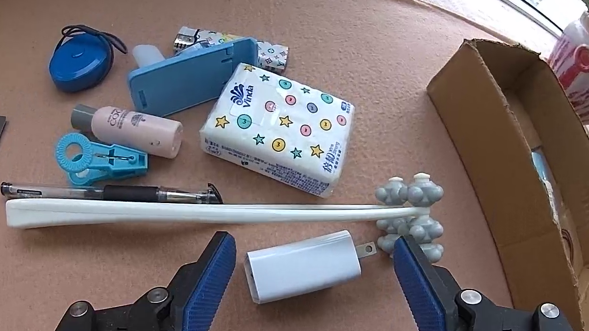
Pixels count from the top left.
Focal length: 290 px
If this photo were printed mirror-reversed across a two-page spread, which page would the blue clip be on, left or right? Right.
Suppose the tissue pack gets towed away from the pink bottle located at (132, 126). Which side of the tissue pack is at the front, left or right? Right.
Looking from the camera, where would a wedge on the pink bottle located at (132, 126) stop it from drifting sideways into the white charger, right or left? Right.
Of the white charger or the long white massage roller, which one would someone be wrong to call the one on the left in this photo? The white charger.
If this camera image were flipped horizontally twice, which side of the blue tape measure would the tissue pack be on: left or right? Right.
